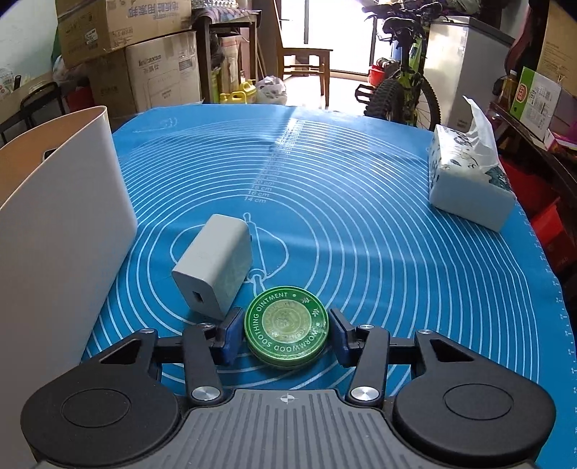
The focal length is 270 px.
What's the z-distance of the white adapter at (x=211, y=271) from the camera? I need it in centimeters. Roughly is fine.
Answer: 14
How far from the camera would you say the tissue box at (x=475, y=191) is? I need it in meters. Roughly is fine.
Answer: 0.21
